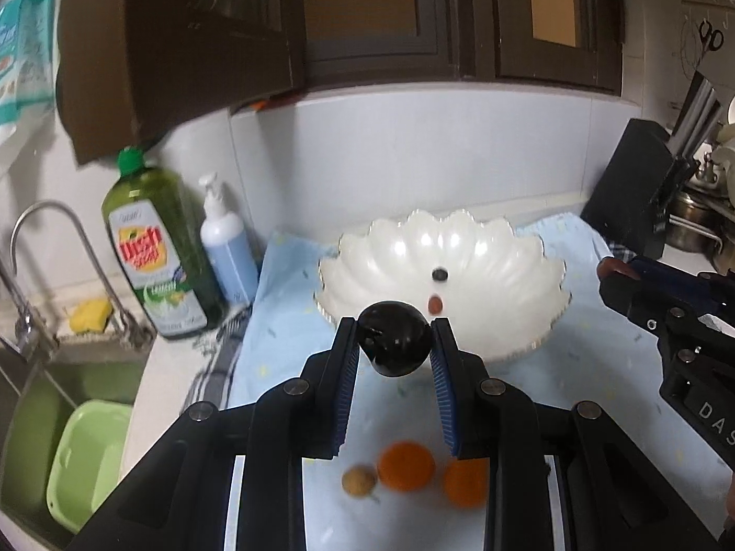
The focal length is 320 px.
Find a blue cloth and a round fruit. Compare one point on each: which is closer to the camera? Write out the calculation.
Blue cloth: at (277, 308), depth ≈ 40.4 cm
Round fruit: at (395, 345), depth ≈ 10.9 cm
Compare the depths: 10.9 < 40.4
Answer: round fruit
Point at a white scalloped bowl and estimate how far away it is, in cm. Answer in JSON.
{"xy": [502, 251], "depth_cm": 42.4}
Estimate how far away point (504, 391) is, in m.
0.073
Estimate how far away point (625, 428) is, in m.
0.209
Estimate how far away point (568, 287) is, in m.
0.400
